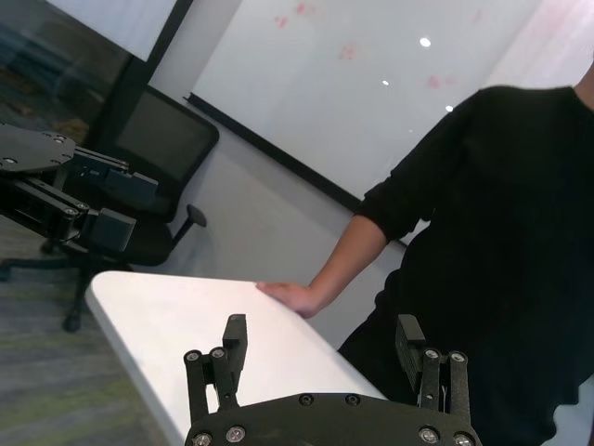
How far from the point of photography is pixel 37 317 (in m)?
1.424

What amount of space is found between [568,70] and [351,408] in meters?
1.393

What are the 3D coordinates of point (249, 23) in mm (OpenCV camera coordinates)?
(-247, -1040, 1880)

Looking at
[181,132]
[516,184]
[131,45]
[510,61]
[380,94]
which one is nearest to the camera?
[516,184]

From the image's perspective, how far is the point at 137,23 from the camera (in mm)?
2110

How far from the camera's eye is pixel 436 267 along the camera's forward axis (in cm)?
60.0

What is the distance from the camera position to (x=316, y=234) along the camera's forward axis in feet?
4.876

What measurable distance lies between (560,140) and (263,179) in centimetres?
128.4

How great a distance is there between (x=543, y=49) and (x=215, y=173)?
4.638 feet

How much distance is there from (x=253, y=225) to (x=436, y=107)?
893 millimetres

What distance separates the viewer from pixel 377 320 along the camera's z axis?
691 mm

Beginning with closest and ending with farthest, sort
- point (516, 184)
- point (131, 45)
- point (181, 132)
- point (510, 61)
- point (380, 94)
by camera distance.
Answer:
1. point (516, 184)
2. point (510, 61)
3. point (380, 94)
4. point (181, 132)
5. point (131, 45)

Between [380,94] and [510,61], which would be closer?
[510,61]

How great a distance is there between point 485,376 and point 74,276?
185.2 cm

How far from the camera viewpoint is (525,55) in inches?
46.39

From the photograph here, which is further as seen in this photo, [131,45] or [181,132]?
[131,45]

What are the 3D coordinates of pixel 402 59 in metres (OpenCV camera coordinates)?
(0.406, -0.639, 1.401)

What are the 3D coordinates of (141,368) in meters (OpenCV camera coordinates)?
(-0.151, 0.139, 0.353)

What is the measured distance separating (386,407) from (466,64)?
4.710 ft

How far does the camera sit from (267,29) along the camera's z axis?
180.4cm

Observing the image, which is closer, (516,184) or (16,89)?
(516,184)

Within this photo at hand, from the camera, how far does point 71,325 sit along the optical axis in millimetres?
1456

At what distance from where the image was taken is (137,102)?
6.141 feet
